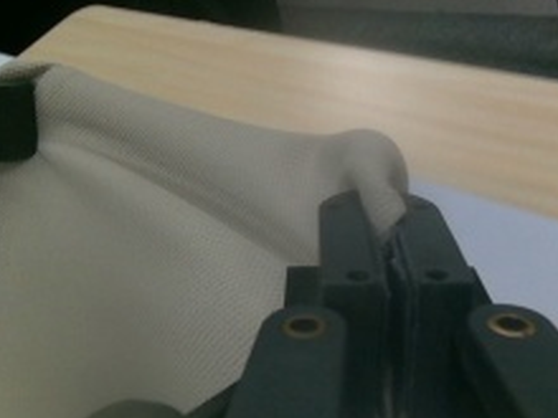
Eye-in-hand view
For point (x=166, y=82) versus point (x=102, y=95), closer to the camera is point (x=102, y=95).
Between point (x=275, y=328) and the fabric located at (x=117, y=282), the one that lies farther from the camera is the fabric located at (x=117, y=282).
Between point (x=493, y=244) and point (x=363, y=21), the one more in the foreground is point (x=493, y=244).
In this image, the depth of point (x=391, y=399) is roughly 8.3 centimetres.
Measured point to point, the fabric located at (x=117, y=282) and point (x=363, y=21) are 144.5 centimetres apart.
